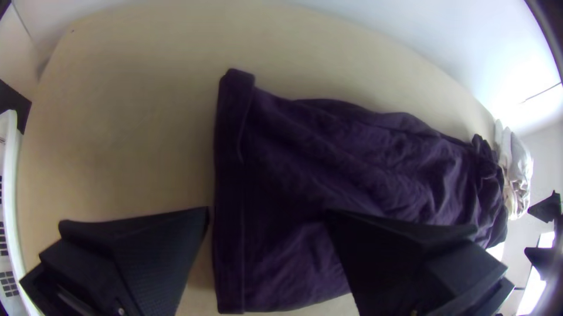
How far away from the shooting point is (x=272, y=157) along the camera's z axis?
0.127 meters

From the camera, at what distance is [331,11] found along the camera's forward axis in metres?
0.258

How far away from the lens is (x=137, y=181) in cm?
13.4

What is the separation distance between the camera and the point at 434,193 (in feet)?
0.488

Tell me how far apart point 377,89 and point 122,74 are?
26.8 centimetres

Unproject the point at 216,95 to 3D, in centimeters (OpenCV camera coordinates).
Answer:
(-4.2, -5.5, 15.7)

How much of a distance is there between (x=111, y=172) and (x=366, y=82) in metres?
0.265

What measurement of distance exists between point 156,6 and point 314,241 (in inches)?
11.66

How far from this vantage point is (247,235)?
4.73 inches

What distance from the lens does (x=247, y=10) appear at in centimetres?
18.1

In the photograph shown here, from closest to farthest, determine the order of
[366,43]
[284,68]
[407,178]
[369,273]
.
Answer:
[369,273], [407,178], [284,68], [366,43]

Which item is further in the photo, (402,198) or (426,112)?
(426,112)

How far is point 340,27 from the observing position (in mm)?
203

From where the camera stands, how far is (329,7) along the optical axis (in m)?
0.256

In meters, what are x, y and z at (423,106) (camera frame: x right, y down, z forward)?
(0.216, -0.078, 0.211)

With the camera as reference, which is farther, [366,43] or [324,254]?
[366,43]

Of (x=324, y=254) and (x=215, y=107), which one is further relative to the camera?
(x=215, y=107)

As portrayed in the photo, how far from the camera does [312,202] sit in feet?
0.405

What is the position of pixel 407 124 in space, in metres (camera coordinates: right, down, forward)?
(0.132, -0.035, 0.155)

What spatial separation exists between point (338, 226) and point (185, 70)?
169 mm

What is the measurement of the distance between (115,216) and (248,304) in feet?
0.404

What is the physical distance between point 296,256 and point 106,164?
165 mm

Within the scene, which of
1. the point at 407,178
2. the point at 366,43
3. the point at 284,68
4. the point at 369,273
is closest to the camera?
the point at 369,273
